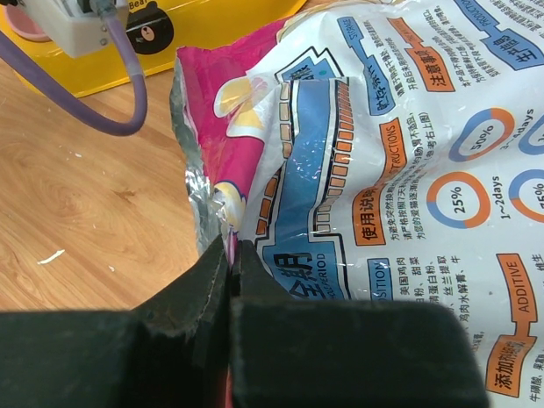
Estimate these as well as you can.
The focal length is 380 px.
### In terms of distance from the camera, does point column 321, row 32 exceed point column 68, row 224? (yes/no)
no

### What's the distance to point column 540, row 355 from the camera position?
16.1 cm

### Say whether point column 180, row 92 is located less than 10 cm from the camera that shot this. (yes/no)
no

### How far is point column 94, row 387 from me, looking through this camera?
3.0 cm

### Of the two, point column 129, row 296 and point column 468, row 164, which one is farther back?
point column 129, row 296

